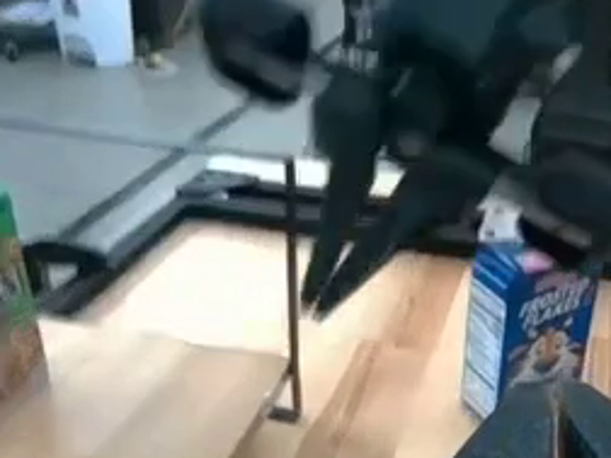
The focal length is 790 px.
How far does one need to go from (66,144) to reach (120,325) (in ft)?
9.149

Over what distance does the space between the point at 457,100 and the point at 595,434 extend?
0.217 meters

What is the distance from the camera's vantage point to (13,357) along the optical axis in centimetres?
46.2

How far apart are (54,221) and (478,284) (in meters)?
2.400

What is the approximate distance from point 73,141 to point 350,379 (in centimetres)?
292.8

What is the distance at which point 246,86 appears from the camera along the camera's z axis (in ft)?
1.136

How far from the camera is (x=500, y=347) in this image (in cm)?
46.1

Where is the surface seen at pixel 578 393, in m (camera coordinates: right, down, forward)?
(0.035, 0.021, 0.095)

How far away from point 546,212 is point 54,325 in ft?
1.174

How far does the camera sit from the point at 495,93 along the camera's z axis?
0.277 meters

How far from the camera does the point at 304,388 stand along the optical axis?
54.3cm

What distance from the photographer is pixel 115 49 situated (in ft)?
13.704

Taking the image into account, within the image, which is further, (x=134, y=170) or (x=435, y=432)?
(x=134, y=170)

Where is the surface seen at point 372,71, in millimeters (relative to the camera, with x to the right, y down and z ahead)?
(26, -58, 296)

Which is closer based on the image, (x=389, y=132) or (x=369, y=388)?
(x=389, y=132)

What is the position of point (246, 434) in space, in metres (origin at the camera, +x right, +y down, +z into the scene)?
(-0.031, 0.114, 0.444)

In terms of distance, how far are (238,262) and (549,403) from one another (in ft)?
2.018

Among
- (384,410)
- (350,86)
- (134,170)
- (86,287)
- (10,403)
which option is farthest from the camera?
(134,170)

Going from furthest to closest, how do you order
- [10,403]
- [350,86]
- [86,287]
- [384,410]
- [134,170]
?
1. [134,170]
2. [86,287]
3. [384,410]
4. [10,403]
5. [350,86]

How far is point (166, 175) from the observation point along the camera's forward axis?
3029 millimetres

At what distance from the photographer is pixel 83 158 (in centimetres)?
315.7

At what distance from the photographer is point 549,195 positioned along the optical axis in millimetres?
294
